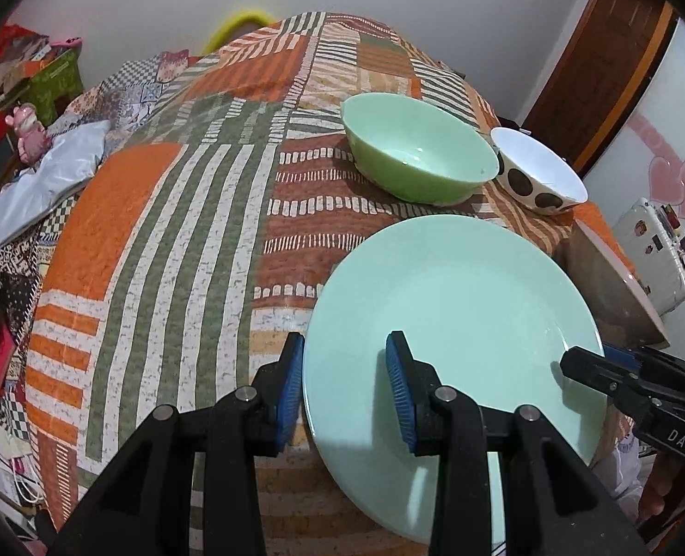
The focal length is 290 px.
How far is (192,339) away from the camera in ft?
0.456

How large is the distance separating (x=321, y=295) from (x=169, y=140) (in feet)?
0.840

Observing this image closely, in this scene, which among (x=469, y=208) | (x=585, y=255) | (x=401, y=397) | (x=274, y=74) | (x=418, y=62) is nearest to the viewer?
(x=401, y=397)

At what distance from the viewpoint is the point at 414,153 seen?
0.260m

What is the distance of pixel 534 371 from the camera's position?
0.422ft

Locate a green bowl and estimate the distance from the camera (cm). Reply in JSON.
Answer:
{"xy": [417, 155], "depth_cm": 26.0}

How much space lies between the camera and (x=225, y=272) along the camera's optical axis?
16.3cm

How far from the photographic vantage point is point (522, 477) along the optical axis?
0.143 ft

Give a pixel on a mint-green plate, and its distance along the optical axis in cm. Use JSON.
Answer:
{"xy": [463, 303], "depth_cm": 14.8}

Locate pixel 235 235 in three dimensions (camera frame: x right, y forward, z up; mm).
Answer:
(-72, 179, 28)

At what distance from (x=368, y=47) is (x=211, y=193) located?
49.6 centimetres

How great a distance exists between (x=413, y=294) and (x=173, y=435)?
124 millimetres

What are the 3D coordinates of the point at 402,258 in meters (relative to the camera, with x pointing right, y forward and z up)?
(0.032, 0.151, 0.011)

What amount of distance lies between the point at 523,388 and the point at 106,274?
26.9 cm

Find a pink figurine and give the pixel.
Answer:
(26, 130)

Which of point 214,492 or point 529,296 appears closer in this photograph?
point 214,492

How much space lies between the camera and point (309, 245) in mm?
175

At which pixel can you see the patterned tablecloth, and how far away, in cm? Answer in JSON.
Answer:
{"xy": [162, 248], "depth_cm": 16.5}

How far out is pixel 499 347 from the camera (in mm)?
137

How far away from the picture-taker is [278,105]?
12.19 inches

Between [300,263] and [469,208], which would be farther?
[469,208]
